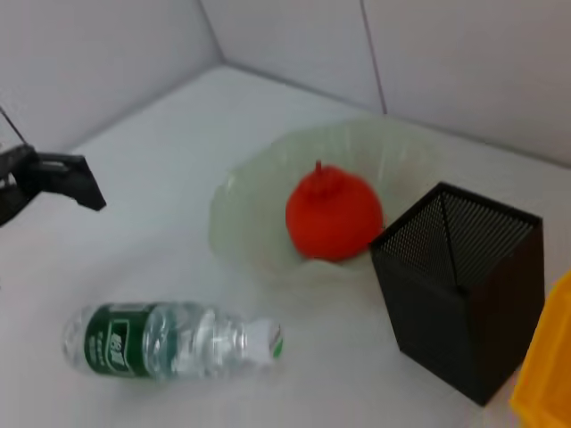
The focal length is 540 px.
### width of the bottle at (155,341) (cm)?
~5.6 cm

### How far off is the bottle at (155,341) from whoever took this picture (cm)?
~40.3 cm

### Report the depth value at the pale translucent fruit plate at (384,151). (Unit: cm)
~53.9 cm

